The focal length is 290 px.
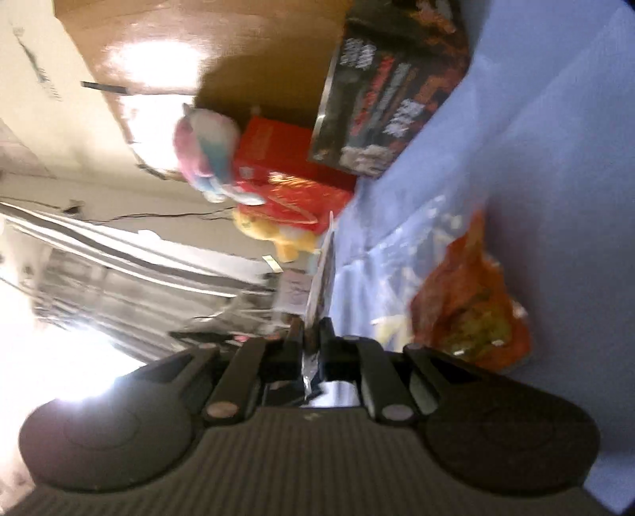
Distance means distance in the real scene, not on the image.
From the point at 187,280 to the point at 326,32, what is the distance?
1148mm

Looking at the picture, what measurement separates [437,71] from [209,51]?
1.178 ft

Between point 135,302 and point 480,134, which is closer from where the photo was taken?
point 480,134

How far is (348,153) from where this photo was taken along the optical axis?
0.293 meters

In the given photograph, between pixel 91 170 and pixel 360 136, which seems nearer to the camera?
pixel 360 136

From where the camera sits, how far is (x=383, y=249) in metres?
0.244

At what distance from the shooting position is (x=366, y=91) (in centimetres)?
19.7

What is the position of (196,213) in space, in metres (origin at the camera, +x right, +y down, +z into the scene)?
(-0.361, -0.132, 0.896)

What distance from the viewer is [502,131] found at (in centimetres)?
10.0

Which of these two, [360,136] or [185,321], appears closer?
[360,136]

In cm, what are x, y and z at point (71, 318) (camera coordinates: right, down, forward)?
(-197.8, 53.7, 183.6)

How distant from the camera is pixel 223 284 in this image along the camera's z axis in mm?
1262

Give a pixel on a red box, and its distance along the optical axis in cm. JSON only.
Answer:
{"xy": [293, 178], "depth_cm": 44.9}

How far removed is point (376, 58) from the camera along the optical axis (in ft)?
0.528

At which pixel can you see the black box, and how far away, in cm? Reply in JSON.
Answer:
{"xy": [392, 87], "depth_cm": 18.4}

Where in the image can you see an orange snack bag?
(472, 301)

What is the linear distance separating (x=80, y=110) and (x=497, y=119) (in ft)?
2.594

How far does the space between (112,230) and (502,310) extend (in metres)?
1.107

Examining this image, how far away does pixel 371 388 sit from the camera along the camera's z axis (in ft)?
0.207

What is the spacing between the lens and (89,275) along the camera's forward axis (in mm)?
1914
